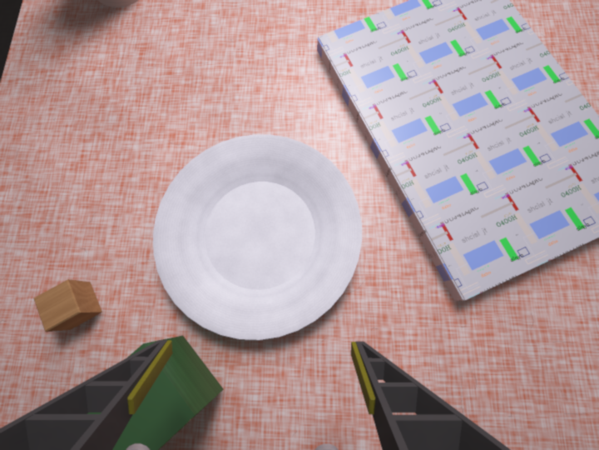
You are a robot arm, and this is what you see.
Question: Please report the distance between the lens and the plate near (257, 237).
1. 23.7 centimetres
2. 15.5 centimetres
3. 10.1 centimetres
Answer: 1. 23.7 centimetres

Question: How far is the book near (472, 134) to the plate near (257, 237)?
1. 17.2 centimetres
2. 27.6 centimetres
Answer: 1. 17.2 centimetres

Question: how much further back is the spot at pixel (215, 3) compared to the book near (472, 134)
1. 8.7 centimetres
2. 5.7 centimetres
Answer: 2. 5.7 centimetres

